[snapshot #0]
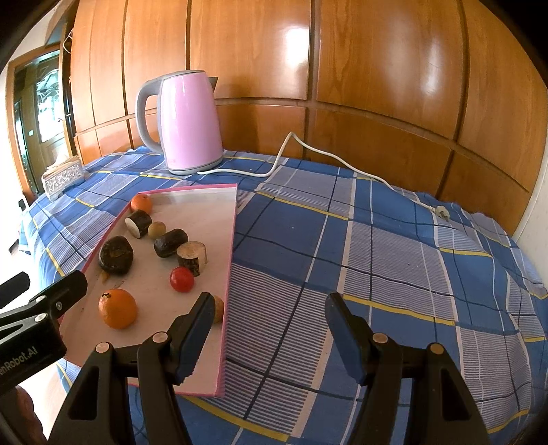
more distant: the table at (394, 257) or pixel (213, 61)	Pixel (213, 61).
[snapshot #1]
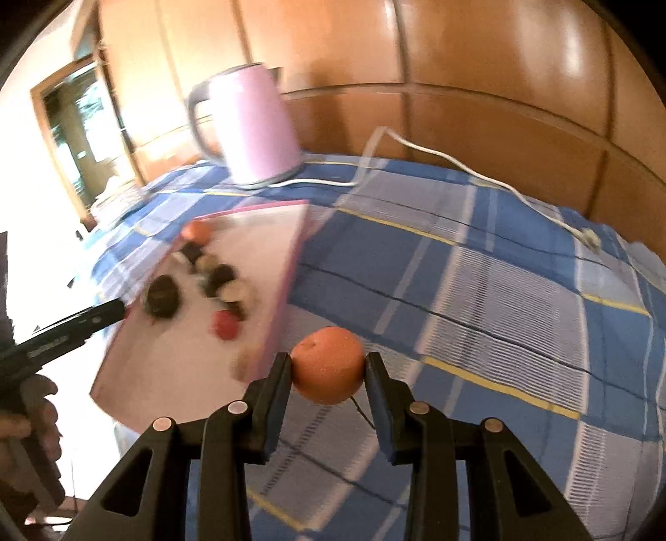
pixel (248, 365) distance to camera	176 millimeters.
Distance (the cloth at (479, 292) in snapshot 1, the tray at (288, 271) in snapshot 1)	190 millimeters.
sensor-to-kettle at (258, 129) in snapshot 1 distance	374 millimeters.
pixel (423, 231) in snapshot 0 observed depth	311 millimeters.
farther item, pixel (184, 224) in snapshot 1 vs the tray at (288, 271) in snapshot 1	Pixel (184, 224) in snapshot 1.
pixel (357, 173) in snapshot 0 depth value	446 millimeters.
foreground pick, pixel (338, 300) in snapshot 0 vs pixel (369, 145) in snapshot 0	Pixel (338, 300) in snapshot 0.
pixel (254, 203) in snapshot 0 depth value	348 millimeters.
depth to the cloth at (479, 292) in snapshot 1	226 millimeters.
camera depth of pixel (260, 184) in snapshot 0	399 millimeters.
